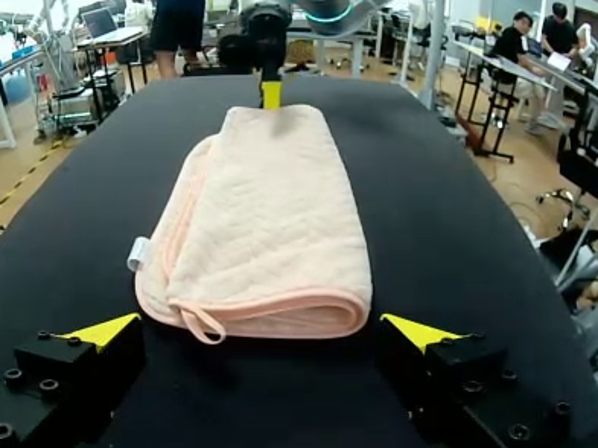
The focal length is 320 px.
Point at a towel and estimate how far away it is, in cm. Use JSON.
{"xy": [259, 255], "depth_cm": 25.6}
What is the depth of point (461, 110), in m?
2.42
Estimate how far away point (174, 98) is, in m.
0.66
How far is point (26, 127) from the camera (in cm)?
260.0
